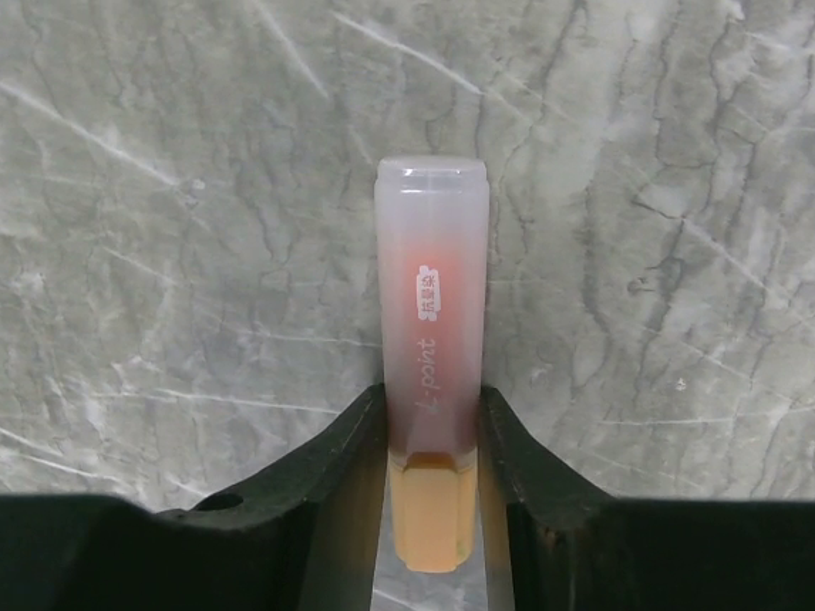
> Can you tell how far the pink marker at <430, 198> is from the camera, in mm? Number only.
112
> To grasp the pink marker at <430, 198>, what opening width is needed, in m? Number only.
0.023
